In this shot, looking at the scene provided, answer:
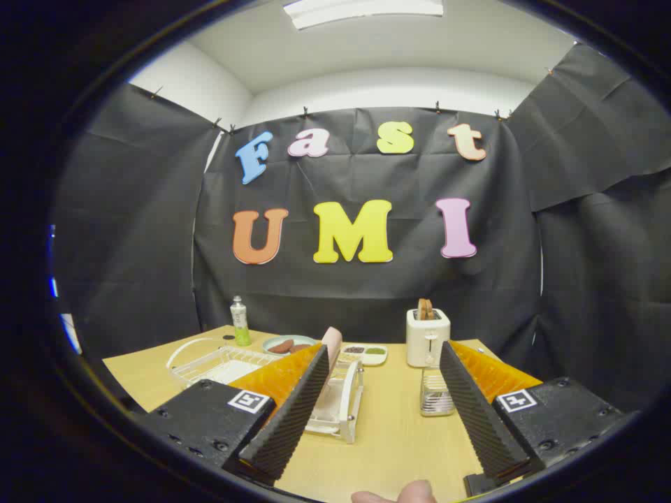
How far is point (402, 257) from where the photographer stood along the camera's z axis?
0.911m

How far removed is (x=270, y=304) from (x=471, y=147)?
134.3cm

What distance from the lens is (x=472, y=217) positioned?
84.6 centimetres

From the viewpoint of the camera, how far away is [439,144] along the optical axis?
0.935 metres

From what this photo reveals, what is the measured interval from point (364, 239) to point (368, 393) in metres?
0.696

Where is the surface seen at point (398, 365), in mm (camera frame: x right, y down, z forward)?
(170, 393, 572)

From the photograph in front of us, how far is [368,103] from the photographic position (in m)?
1.099

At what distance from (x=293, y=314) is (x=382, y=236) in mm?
563

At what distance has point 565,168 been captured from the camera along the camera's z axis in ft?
1.546

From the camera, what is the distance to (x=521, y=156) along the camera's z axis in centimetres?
77.0

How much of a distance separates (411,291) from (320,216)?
0.552 meters

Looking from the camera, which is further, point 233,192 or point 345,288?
point 233,192

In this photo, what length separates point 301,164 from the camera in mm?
1086

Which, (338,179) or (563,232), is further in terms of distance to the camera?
(338,179)

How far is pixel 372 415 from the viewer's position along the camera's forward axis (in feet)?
1.056

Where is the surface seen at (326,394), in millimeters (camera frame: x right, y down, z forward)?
(-43, 370, 416)

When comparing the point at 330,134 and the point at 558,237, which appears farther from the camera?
the point at 330,134

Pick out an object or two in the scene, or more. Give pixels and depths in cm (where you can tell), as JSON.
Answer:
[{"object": "green bottle", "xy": [239, 323], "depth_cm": 74.9}, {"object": "dish rack", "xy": [342, 402], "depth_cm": 27.2}, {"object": "white toaster", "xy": [428, 338], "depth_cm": 52.9}, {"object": "pink plate", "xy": [333, 344]}, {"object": "wooden table", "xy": [387, 446]}, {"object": "small wire basket", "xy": [436, 395]}]
